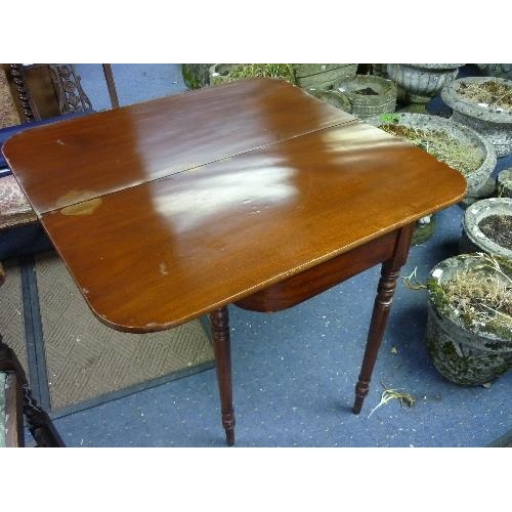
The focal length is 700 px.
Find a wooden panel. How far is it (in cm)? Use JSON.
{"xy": [322, 276], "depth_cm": 172.5}
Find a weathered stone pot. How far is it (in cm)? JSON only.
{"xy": [455, 133], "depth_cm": 284.8}
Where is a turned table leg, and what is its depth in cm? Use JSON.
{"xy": [381, 312], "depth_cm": 192.6}
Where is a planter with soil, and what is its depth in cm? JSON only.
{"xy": [442, 148], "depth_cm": 273.1}
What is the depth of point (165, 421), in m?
2.194
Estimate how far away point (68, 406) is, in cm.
222.3
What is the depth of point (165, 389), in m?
2.267
